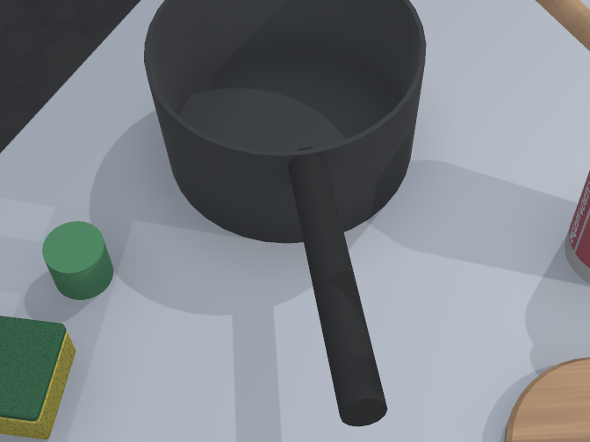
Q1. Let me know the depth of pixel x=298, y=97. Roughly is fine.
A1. Estimated at 0.71 m.

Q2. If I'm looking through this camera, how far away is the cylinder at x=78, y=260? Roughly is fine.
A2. Estimated at 0.61 m.

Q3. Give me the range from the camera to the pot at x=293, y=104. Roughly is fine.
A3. Depth: 0.71 m.

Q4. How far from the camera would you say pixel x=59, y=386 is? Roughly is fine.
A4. Pixel x=59, y=386 sits about 0.59 m away.

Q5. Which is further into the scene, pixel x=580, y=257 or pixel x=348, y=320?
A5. That would be pixel x=580, y=257.

